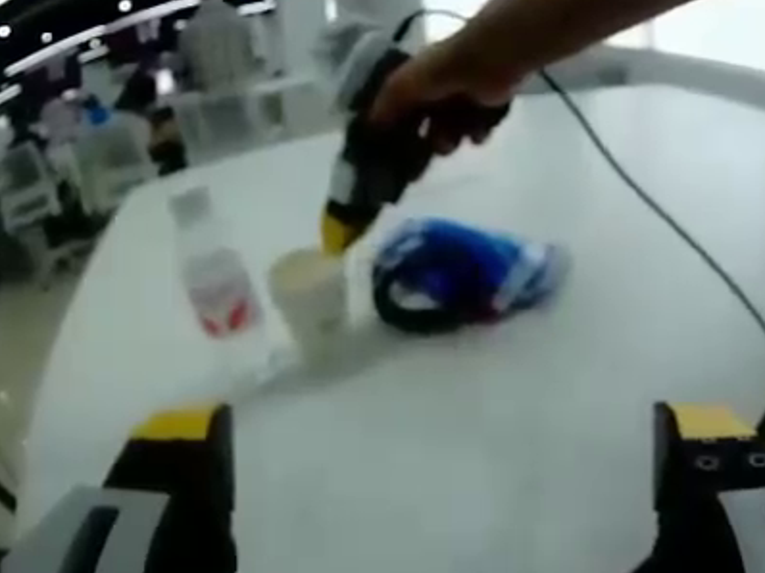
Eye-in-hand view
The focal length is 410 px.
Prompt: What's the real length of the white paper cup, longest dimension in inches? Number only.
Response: 3.4

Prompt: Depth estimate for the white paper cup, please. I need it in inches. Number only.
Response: 12.2

